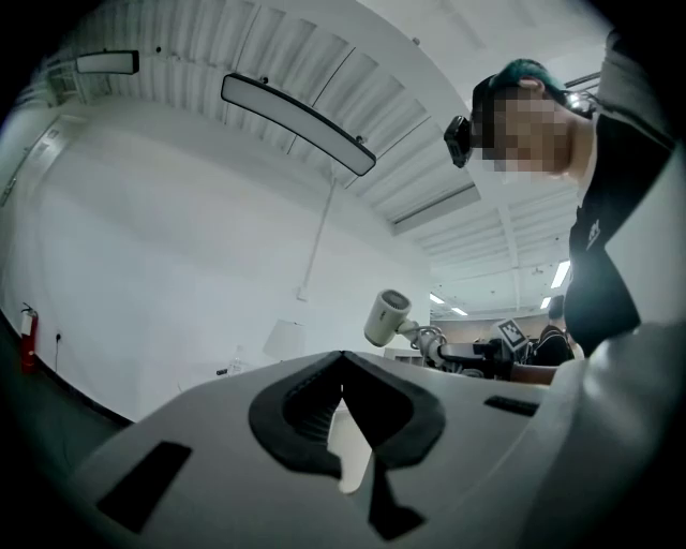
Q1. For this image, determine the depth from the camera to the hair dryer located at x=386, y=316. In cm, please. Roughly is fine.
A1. 29 centimetres

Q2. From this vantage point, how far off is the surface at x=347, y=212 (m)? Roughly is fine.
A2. 1.62 metres

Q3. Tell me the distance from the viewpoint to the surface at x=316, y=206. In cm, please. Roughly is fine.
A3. 142 centimetres

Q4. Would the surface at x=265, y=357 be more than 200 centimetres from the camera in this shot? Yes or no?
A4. no

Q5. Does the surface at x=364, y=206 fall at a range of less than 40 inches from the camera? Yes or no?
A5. no

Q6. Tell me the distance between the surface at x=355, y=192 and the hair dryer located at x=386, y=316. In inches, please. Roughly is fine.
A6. 68 inches

